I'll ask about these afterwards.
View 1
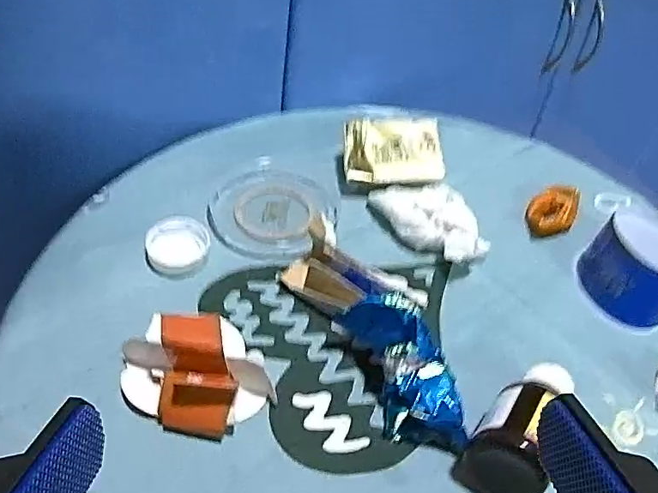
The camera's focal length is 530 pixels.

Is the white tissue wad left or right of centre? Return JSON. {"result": "right"}
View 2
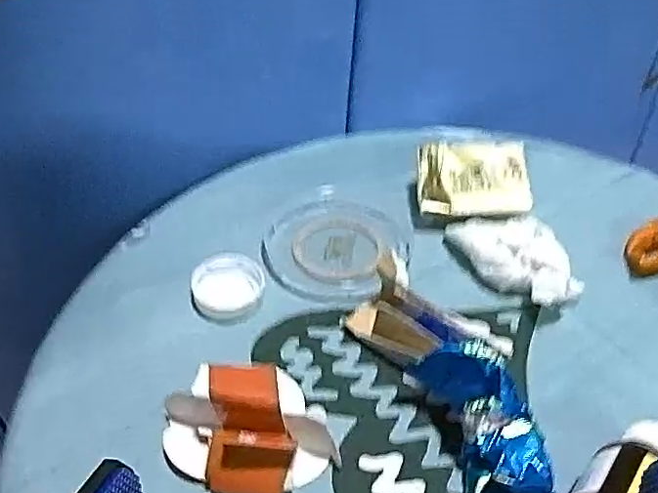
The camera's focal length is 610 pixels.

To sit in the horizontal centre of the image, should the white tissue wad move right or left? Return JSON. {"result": "left"}
